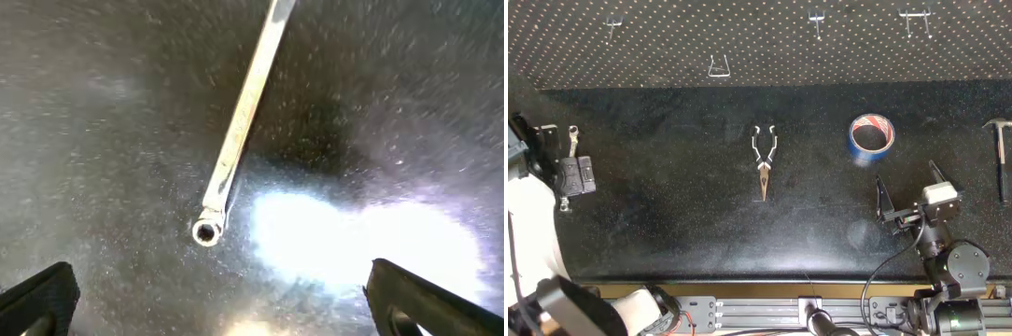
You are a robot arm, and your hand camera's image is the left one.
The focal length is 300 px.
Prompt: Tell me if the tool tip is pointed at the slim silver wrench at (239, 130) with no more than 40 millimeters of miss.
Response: Yes.

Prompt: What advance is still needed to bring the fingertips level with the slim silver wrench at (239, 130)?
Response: 0.102 meters.

